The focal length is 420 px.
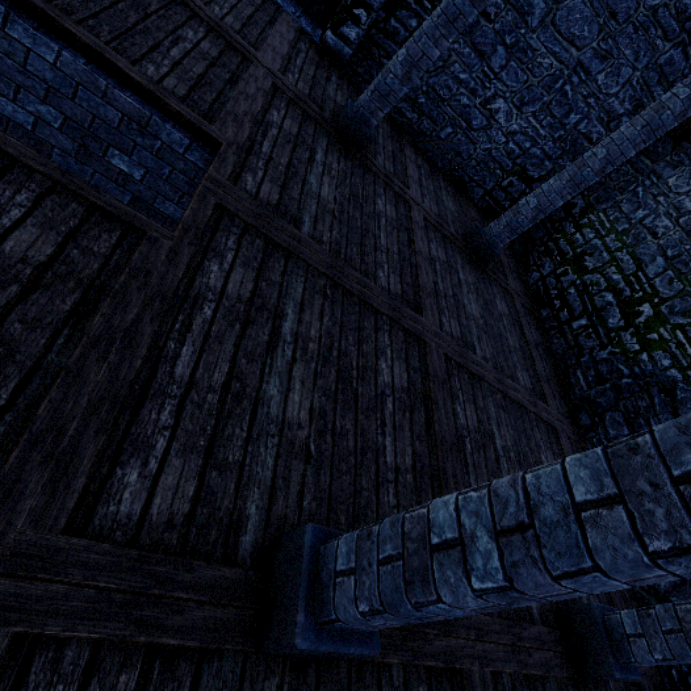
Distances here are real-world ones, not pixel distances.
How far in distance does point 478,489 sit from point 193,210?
2931mm

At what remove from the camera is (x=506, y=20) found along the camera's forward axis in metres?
7.12

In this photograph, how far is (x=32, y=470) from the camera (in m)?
1.97

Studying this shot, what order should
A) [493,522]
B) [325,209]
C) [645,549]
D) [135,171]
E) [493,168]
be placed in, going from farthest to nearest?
[493,168] > [325,209] > [135,171] > [493,522] > [645,549]

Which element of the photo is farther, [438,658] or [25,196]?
[438,658]

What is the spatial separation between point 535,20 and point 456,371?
6.85 meters

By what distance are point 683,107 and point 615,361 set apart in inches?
161

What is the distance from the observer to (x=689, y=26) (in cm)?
697

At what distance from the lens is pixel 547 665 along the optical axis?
359 centimetres

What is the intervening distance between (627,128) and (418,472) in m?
6.28

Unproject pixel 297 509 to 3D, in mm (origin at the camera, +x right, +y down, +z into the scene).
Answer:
(-295, 1034, 2773)

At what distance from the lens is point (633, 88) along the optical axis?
7808 millimetres

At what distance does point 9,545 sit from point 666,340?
841 cm

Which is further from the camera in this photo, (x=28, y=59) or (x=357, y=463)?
(x=28, y=59)

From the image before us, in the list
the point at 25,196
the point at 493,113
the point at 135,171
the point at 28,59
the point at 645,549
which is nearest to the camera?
the point at 645,549

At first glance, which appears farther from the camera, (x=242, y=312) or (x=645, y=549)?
(x=242, y=312)

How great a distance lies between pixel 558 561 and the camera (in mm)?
1341

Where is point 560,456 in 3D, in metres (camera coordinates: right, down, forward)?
(3.12, 1.60, 5.98)

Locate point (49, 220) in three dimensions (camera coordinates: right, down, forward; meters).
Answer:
(-1.75, -0.75, 2.59)

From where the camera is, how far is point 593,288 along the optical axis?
8265mm

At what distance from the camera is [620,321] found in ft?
24.7

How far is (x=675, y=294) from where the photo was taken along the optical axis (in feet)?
22.7

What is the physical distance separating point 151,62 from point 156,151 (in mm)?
824
